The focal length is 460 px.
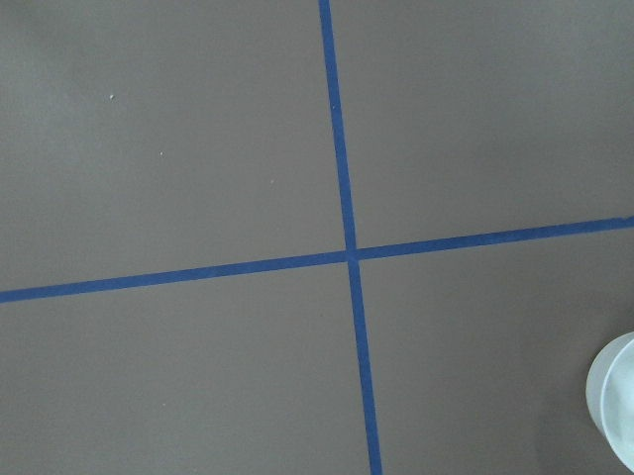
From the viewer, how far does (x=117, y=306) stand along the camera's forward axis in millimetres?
407

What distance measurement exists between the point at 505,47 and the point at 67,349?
0.471 meters

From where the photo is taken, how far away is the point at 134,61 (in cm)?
42.2

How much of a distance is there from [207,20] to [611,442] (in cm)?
49.2

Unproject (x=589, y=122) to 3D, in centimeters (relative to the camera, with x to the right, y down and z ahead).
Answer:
(23.7, -10.3, 40.1)

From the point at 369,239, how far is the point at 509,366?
0.524 ft

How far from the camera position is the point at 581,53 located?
40.5 cm

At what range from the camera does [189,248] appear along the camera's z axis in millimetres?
409

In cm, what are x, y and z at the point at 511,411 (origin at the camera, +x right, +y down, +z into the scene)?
(16.3, 14.4, 38.7)

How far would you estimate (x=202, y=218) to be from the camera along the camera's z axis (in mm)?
410

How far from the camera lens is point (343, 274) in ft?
1.316

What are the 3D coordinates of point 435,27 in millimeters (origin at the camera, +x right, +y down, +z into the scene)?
(106, -191, 412)

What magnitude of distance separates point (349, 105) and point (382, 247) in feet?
0.429

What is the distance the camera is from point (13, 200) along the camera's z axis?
41.8 centimetres

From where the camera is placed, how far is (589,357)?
387mm

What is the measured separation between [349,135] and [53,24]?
296 mm

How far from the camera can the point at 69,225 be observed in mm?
415

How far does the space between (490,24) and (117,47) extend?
340 mm
